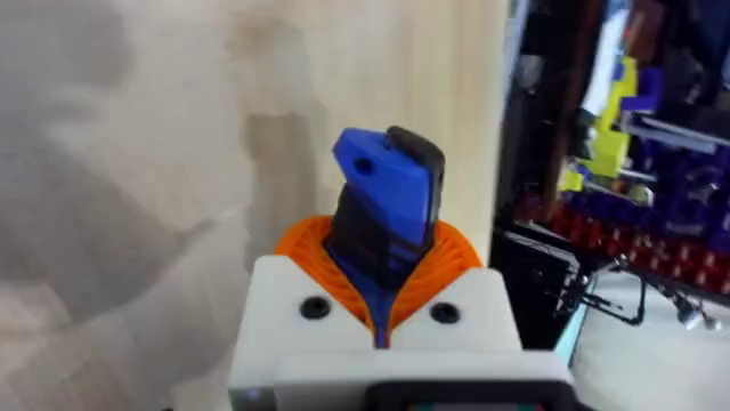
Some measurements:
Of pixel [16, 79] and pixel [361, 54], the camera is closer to pixel [16, 79].
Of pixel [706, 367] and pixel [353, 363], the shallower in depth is pixel [353, 363].
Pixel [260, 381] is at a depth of 10.4 cm.
